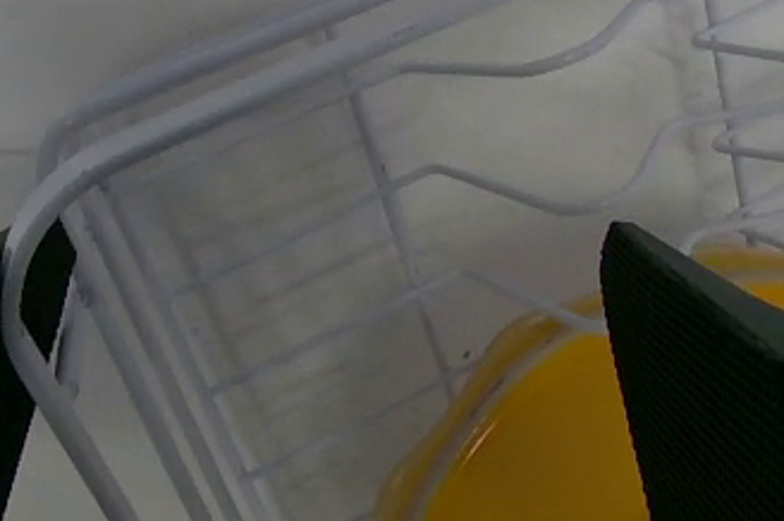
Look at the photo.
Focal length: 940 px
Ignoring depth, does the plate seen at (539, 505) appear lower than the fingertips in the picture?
yes
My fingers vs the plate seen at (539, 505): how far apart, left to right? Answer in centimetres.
right 4.3
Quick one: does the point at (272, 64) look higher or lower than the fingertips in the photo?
higher
